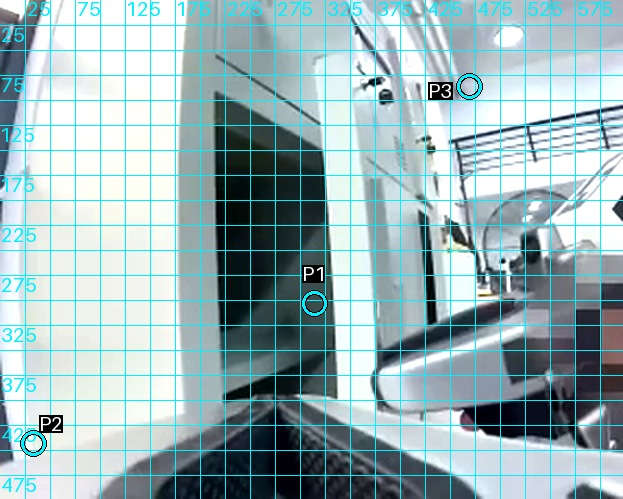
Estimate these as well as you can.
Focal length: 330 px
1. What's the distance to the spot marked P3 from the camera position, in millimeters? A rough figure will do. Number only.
6144
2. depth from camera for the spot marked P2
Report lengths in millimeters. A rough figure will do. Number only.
358
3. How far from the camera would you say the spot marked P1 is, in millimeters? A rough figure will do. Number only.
478
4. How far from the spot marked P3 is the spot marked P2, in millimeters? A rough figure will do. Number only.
7788
